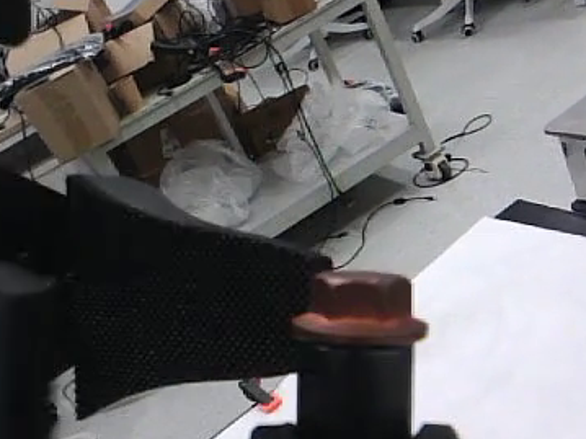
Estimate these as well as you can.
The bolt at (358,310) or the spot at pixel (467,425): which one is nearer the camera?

the bolt at (358,310)

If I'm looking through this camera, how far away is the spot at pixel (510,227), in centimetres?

around 70.5 centimetres

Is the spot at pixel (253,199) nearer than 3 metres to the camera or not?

yes

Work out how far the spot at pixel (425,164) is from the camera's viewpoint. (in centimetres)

around 211.7 centimetres

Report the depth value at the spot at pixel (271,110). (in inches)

around 90.2 inches

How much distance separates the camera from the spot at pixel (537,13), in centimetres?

around 275.8 centimetres

